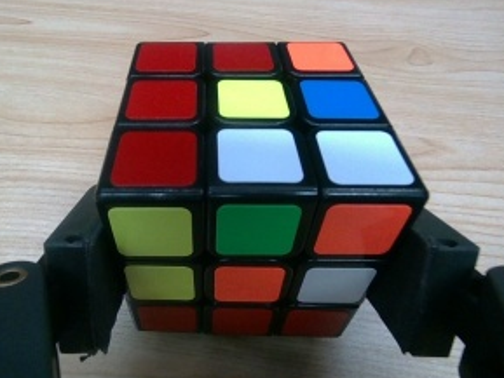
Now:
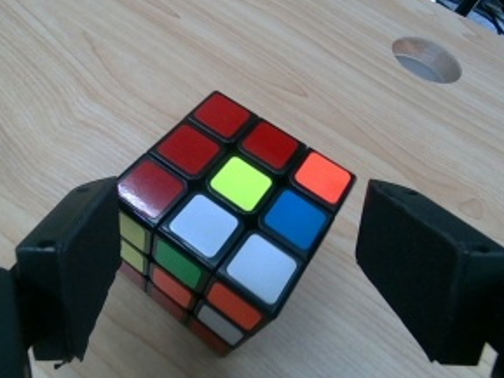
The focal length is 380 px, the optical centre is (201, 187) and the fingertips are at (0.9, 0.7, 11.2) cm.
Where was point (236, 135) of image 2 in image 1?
[200, 65]
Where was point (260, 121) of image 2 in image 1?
[210, 44]
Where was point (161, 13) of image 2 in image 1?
[8, 26]
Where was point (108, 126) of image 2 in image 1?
[19, 168]
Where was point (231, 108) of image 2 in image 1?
[172, 48]
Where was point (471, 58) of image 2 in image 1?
out of view
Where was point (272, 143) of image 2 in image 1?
[243, 53]
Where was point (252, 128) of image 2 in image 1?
[209, 52]
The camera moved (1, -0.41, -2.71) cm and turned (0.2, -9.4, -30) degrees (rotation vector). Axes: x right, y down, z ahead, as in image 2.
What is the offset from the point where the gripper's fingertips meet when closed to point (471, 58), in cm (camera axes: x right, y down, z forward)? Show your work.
Same point in image 1: out of view, so can't triangulate
Estimated depth ≈ 27.3 cm
Right of the camera ≈ 19.6 cm
Down from the camera ≈ -9.4 cm
Offset = (right, down, depth) − fingertips = (19.6, -9.4, 27.3) − (0.9, 0.7, 11.2) = (18.7, -10.1, 16.1) cm
Would the fingertips close on that exact spot? no
